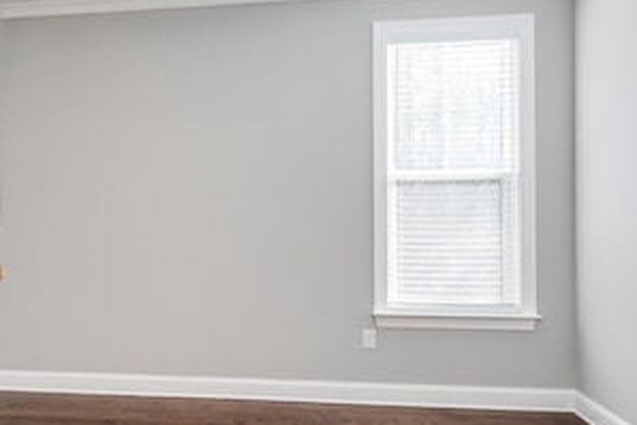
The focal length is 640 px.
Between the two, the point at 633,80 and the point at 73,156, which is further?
the point at 73,156

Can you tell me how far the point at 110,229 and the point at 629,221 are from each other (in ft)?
9.75

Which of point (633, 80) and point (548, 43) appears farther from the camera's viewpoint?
point (548, 43)

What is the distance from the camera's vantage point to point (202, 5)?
4.13 metres

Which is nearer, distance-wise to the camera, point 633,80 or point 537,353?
point 633,80

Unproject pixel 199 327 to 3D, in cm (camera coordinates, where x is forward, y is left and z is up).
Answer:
(415, 79, -76)

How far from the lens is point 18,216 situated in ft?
13.5

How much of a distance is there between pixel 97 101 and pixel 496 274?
9.15 feet

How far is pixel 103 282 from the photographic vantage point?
413 cm

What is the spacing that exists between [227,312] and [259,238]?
53 centimetres

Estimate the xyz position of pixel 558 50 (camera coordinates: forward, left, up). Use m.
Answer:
(4.20, -1.40, 0.98)

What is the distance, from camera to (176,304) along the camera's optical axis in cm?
414

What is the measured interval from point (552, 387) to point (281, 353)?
163 cm

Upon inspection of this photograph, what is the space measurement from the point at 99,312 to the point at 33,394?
0.71 metres

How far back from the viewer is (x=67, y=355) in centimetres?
413

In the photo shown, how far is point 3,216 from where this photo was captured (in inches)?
161

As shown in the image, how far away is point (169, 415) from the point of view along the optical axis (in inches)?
148

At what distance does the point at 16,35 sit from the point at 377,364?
10.7 feet

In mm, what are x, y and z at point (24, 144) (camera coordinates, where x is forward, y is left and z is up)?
(4108, 2012, 470)

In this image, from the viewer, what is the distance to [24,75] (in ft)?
13.5

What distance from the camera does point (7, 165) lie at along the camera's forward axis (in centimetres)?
411
